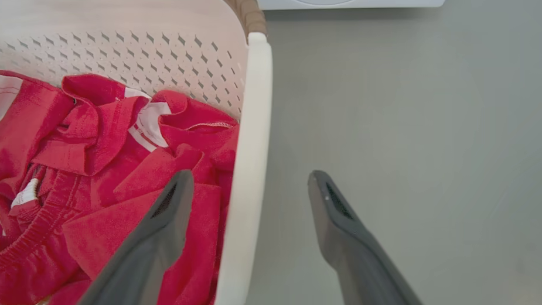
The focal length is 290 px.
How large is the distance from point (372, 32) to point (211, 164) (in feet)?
0.595

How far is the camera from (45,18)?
17.1 cm

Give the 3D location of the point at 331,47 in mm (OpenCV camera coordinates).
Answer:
(51, -90, 259)

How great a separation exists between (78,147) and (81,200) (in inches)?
1.54

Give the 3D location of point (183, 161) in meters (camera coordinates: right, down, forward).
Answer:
(-0.056, 0.006, 0.184)

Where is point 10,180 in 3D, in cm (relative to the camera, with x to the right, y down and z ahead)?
(-19.7, 2.1, 20.4)

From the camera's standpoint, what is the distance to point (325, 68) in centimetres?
25.5

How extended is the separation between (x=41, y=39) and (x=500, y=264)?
1.122 ft

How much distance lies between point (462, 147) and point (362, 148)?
0.230 feet

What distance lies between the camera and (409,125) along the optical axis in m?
0.236

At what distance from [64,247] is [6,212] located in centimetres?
5.6

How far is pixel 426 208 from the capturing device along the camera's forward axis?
0.715 ft

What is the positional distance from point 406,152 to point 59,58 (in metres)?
0.264

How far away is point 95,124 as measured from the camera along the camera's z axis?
210 mm

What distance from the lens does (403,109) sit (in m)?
0.241

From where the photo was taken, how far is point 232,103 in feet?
0.688

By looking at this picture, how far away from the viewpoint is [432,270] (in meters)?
0.206

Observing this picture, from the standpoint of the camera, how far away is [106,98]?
22.2 cm
